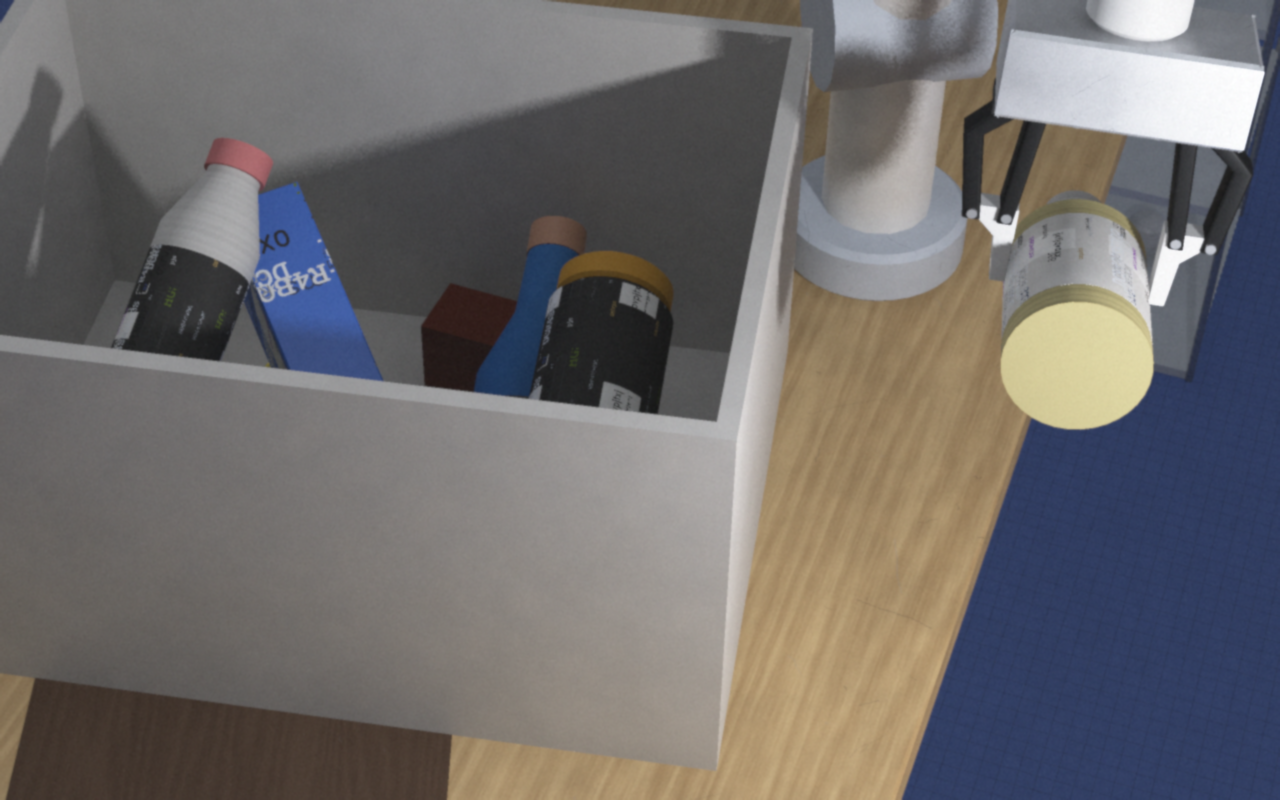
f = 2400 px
[request] Estimate the distance between the camera and the bottle seen at <1076, 314>. No need to be exact.
[reply] 99 centimeters
[request] Where along the depth axis is the point at <26, 323>, counting from the camera? No need to be exact.
[reply] 125 centimeters
[request] Compare the depth of the point at <176, 196> and the point at <1137, 564>; which is closer to the camera?
[reply] The point at <176, 196>
[request] If you stretched a string from the bottle seen at <1076, 314> straight to the point at <176, 196>, how long would it be? No need to be exact.
[reply] 56 centimeters
[request] Under 100 centimeters from the camera, the point at <259, 358>?
[reply] No
[request] depth of the point at <604, 735>
No need to be exact.
[reply] 113 centimeters
